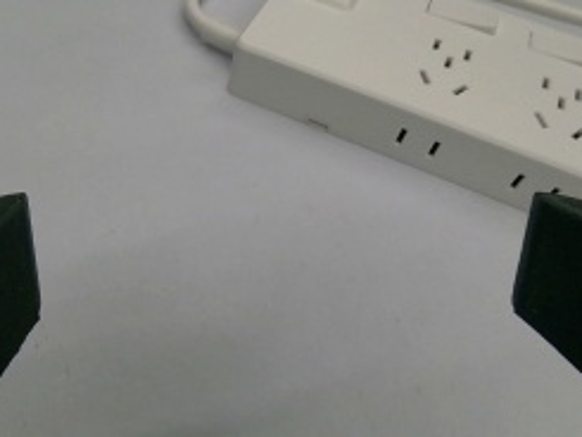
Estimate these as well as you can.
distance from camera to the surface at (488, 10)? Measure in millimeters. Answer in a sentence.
It's 229 mm away.
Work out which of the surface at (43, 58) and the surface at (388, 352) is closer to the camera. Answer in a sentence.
The surface at (388, 352) is nearer.
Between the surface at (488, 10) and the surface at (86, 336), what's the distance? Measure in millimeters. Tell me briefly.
~208 mm
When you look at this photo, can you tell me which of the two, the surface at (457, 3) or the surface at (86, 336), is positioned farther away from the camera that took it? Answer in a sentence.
The surface at (457, 3) is farther.
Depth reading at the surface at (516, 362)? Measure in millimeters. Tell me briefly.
Estimated at 165 mm.
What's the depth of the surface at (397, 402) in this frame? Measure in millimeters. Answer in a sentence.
That's 151 mm.
